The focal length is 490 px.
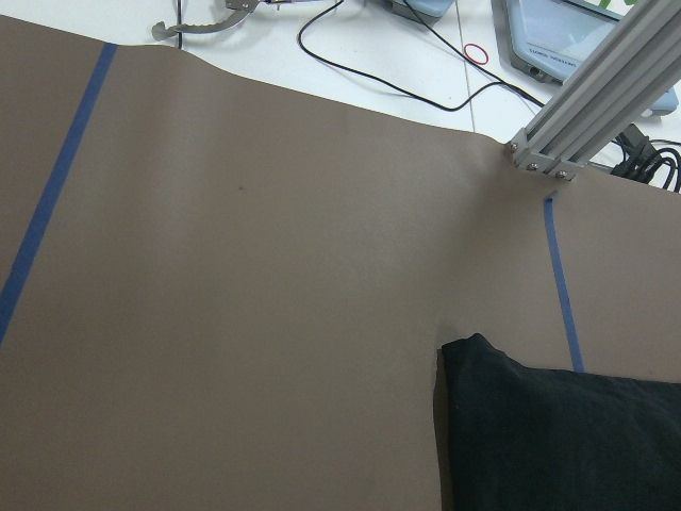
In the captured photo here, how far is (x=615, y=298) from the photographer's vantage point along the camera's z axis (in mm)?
434

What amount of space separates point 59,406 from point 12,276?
3.36 inches

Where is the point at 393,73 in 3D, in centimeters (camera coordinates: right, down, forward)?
(7.0, -24.6, 66.1)

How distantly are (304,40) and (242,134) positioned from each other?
303 mm

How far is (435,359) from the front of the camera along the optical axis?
1.162ft

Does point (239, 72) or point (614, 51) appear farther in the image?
point (239, 72)

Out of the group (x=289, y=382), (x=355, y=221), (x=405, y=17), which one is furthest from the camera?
(x=405, y=17)

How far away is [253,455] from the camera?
288 mm

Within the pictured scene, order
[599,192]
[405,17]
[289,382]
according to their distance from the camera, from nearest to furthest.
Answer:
[289,382]
[599,192]
[405,17]

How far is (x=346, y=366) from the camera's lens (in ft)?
1.086

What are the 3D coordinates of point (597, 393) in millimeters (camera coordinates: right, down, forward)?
(192, 101, 369)

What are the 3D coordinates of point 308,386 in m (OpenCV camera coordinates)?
(-0.021, 0.082, 0.316)

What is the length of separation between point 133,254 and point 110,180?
0.061 m

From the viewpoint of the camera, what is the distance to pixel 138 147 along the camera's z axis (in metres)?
0.362

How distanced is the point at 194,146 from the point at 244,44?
11.17 inches

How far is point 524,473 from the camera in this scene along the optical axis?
0.321m

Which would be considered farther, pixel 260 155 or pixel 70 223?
pixel 260 155

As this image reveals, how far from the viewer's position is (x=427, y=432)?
327mm

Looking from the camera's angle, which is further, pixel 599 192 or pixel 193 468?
pixel 599 192

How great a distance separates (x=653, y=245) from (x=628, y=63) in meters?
0.196

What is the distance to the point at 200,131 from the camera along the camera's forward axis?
387 mm

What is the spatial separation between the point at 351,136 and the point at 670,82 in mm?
253

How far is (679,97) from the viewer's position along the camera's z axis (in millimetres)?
866
